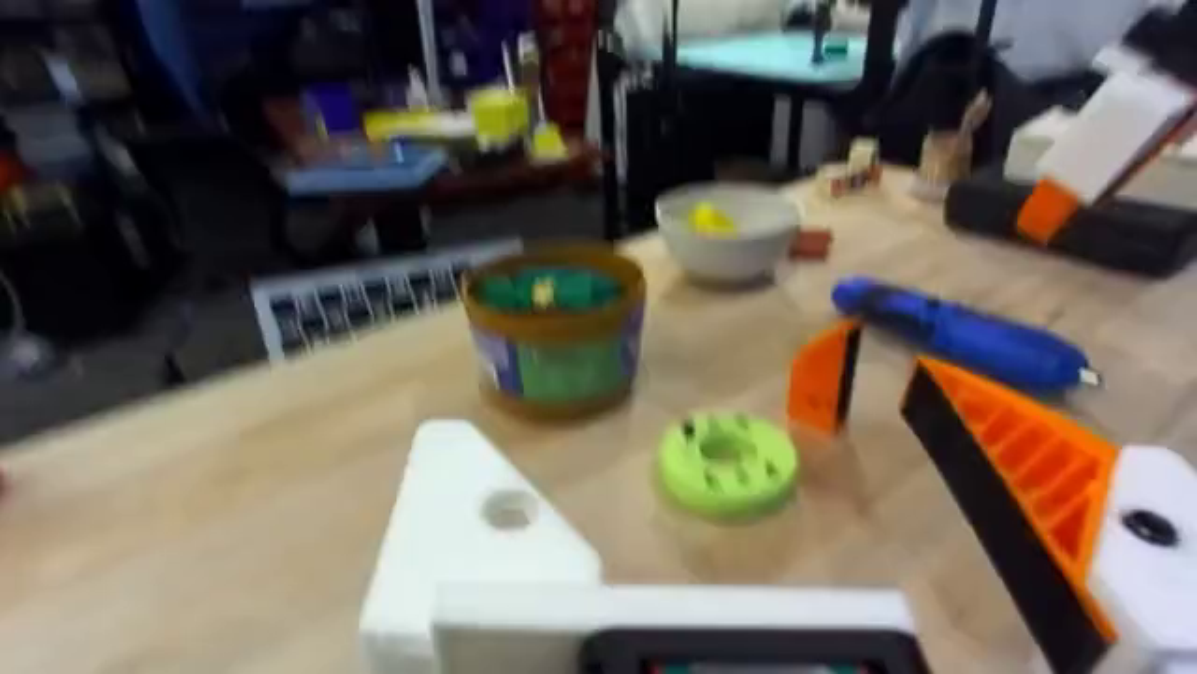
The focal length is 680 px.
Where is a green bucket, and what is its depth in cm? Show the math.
Pixel: (558, 337)
Endpoints: (477, 354), (643, 308)
Apparent size = √((643 − 477)² + (354 − 308)²) = 172 px
True size ≈ 12.5 cm
Depth = focal length × true size ÷ apparent size = 680 × 12.5 ÷ 172 = 49.4 cm
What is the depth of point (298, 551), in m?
0.412
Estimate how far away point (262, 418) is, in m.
0.542
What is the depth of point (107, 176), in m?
3.045
